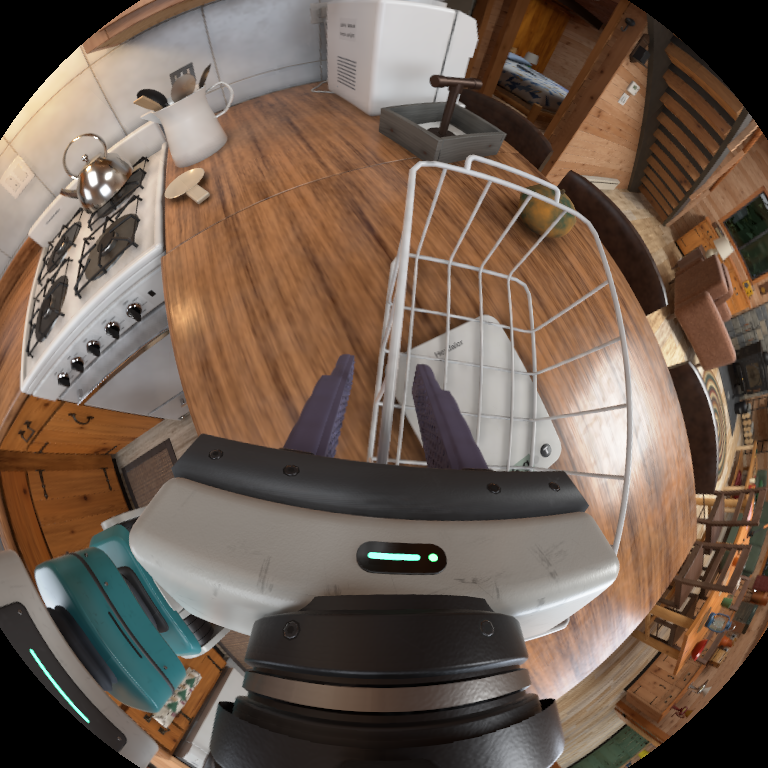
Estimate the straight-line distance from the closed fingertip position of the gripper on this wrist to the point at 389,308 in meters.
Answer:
0.137

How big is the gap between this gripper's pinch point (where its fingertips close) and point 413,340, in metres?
0.142

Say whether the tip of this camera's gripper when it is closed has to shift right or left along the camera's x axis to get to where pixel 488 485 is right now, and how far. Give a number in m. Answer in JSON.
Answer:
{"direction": "right", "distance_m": 0.031}

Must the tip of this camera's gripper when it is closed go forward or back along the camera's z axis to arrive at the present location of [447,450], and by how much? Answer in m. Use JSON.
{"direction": "back", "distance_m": 0.101}

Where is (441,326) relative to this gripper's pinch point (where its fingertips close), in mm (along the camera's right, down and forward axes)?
(74, -67, 136)

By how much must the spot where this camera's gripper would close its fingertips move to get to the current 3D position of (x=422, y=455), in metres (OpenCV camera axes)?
(0.045, 0.091, 0.103)

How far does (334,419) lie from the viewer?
0.386 ft

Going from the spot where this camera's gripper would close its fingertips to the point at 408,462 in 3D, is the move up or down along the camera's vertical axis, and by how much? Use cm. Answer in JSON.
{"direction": "down", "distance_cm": 9.3}

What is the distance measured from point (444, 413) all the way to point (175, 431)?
1.490 meters

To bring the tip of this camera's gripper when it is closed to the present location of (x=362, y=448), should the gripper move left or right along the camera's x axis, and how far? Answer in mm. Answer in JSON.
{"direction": "left", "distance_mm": 24}

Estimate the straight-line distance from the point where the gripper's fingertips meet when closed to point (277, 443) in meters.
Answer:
0.172

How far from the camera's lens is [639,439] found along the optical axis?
345 mm

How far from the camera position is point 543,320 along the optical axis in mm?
364

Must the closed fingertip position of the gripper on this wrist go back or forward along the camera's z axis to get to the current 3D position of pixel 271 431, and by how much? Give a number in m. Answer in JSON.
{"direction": "forward", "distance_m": 0.092}

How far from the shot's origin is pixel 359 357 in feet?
1.072

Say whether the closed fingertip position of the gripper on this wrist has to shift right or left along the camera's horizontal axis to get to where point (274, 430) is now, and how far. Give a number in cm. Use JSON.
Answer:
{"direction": "left", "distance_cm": 12.8}

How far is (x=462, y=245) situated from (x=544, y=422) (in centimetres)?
28.5

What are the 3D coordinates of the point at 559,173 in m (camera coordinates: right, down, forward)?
(1.537, -1.843, 1.543)

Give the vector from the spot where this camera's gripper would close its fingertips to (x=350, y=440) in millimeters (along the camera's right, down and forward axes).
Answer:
(-38, 72, 99)

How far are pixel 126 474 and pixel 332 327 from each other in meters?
1.676
